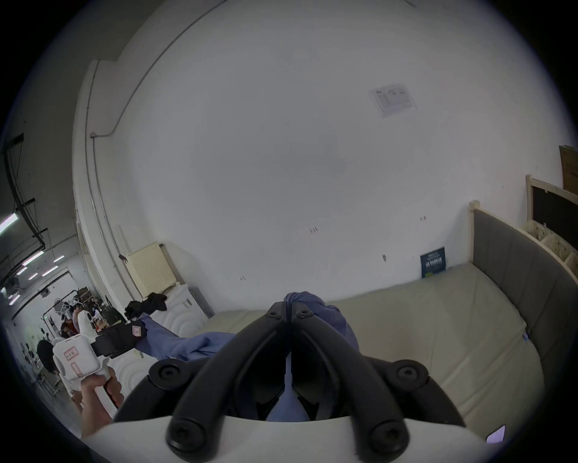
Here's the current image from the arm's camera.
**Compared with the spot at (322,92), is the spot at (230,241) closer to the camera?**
Nope

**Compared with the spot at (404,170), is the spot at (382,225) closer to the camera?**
Nope

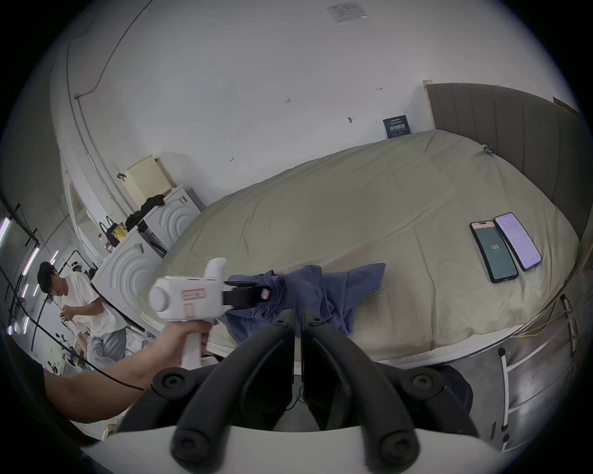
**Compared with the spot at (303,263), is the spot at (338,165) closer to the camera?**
Nope

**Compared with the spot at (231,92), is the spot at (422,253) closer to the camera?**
Yep

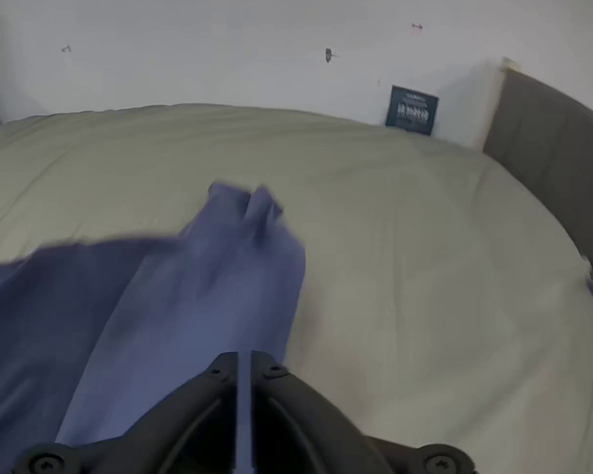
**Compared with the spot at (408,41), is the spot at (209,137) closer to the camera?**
Yep

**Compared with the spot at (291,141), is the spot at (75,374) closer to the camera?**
Yep

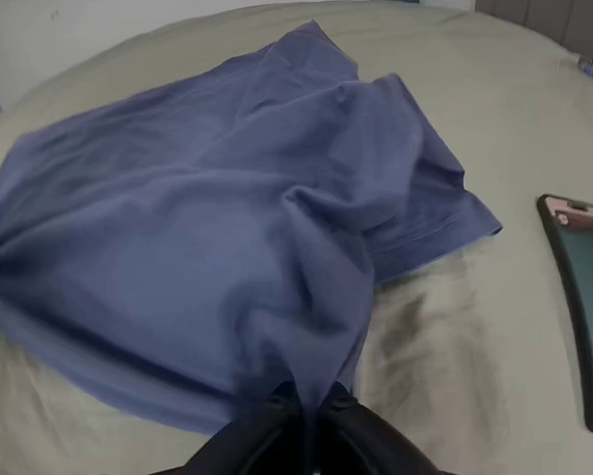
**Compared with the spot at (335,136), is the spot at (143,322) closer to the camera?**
Yep

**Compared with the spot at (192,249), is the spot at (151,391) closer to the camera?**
Yep

